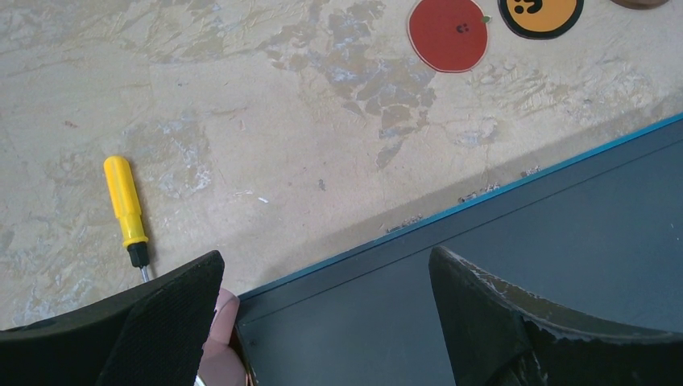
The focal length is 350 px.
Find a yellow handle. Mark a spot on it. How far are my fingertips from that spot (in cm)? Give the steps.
Where the fingertips would meet: pixel (328, 254), depth: about 14.8 cm
Yellow handle: pixel (117, 168), depth: about 29.3 cm
Forward = object depth - fingertip depth = 29.3 - 14.8 = 14.5 cm
Right of the fingertips: about -18.8 cm
Down from the fingertips: about -4.9 cm
Distance = sqrt(forward^2 + right^2 + down^2) = sqrt(14.5^2 + (-18.8)^2 + (-4.9)^2) = 24.2 cm
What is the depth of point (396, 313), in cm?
24.7
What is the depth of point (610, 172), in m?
0.268
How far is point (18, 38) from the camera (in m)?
0.331
